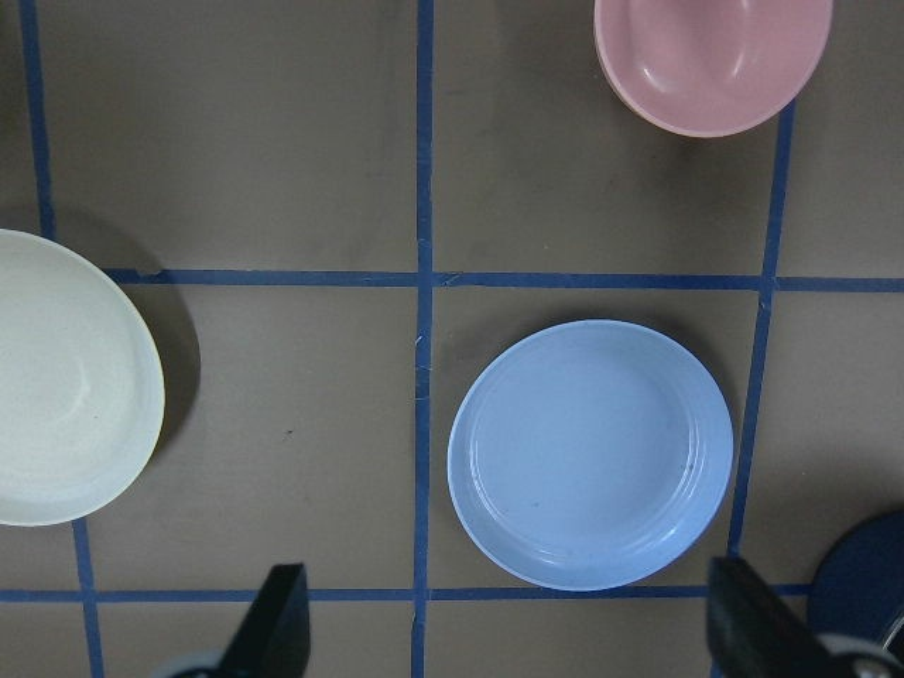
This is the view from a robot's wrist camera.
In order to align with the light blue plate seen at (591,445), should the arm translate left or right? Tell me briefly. That's right.
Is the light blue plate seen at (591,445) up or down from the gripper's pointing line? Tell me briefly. Shift down.
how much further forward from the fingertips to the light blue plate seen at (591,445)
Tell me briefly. About 31.2 centimetres.
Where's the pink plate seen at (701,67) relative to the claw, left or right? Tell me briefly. Right, as far as I can tell.
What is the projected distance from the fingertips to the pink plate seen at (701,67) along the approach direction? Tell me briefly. Approximately 27.8 centimetres.
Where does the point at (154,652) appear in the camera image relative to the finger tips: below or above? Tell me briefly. The point at (154,652) appears below the finger tips in the camera image.
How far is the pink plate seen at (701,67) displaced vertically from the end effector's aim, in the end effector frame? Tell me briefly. That's 20.0 centimetres up, gripper frame.
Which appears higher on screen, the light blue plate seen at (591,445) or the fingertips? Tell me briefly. In the photo, the light blue plate seen at (591,445) appears higher than the fingertips.
